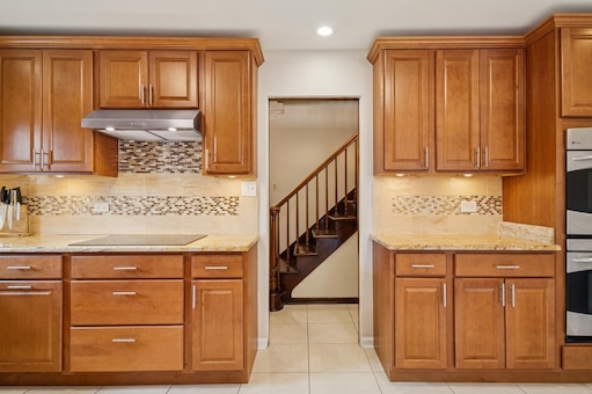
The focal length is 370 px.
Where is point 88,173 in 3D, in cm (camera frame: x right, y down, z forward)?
(-152, -17, 270)

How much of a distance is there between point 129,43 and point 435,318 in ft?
9.45

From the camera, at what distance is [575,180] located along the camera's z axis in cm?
247

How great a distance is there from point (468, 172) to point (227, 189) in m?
1.88

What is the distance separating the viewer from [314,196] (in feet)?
18.2

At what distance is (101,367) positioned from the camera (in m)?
2.35

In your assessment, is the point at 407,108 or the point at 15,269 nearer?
the point at 15,269

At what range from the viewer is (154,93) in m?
2.72

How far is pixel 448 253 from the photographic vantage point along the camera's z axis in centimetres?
252

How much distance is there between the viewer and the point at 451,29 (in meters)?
2.84

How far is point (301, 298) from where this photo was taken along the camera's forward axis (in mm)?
4806

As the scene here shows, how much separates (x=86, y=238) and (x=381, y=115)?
2.45 meters

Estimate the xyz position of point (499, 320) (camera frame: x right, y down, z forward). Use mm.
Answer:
(1342, 816, 2489)

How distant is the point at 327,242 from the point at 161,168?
222cm

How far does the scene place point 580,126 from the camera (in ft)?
8.24

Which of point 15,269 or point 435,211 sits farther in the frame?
point 435,211

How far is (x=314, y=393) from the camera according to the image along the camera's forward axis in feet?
7.71

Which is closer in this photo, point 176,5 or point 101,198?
point 176,5

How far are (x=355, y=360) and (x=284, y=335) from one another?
79cm

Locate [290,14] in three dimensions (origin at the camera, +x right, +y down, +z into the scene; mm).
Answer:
(-43, -1238, 2584)

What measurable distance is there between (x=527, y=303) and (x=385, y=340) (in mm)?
958
